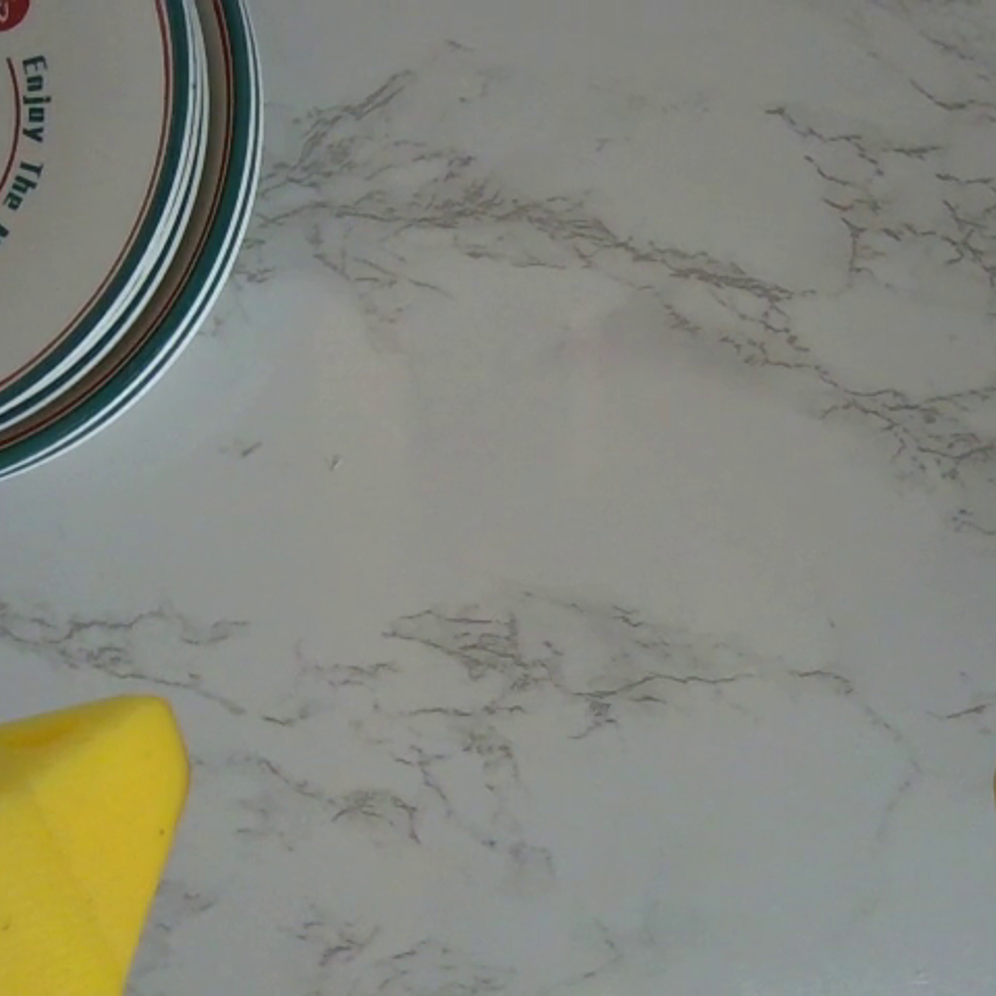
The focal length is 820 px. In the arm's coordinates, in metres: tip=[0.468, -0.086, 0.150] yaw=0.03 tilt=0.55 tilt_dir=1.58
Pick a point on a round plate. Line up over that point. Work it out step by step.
Round plate: at (54, 102)
Going straight down, the gripper lands at: (588, 615)
Gap right in the image ~ -0.136 m
Gap up in the image ~ 0.131 m
Image right, in the arm's axes = (cos(yaw), sin(yaw)) = (cos(0.03), sin(0.03)) = (1.000, 0.030)
Image up, in the arm's axes = (-sin(yaw), cos(yaw)) = (-0.030, 1.000)
Move = gap right * image right + gap up * image up = -0.136 * (1.000, 0.030) + 0.131 * (-0.030, 1.000) = (-0.140, 0.127) m
New position = tip + move = (0.468, -0.086) + (-0.140, 0.127) = (0.328, 0.041) m
Length of the move = sqrt((-0.140)**2 + 0.127**2) = 0.189 m
Lined up to begin with (within 0.02 m)? 0.189 >= 0.02, so no
